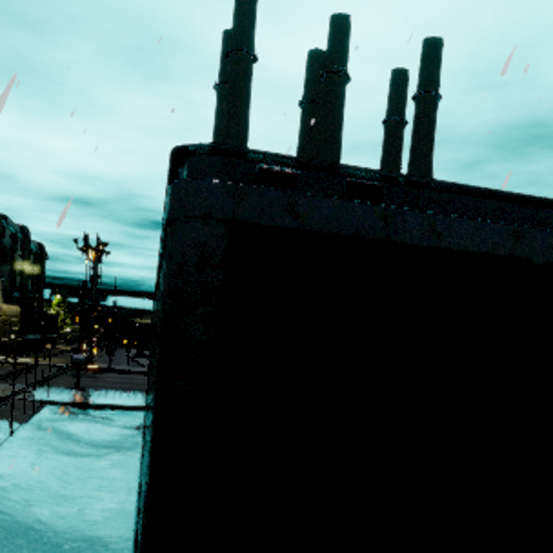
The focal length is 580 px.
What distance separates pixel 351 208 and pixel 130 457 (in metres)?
14.9

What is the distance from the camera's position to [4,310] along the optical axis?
47179mm

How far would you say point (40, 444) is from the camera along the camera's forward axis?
571 inches

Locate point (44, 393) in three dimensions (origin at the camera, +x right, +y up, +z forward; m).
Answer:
(-9.81, -5.05, 24.15)

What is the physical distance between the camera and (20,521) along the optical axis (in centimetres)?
903

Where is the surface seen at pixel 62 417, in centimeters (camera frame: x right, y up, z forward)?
(-725, -484, 1922)

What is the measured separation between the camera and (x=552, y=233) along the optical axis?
2106mm

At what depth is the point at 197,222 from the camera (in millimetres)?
1867

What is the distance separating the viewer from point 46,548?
8.36 m

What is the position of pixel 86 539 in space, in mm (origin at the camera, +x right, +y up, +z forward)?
(-3112, -4293, 8903)

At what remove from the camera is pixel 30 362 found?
4133 cm

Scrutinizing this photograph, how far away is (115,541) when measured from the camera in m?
8.93

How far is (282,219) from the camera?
75.0 inches

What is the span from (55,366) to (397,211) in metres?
43.3
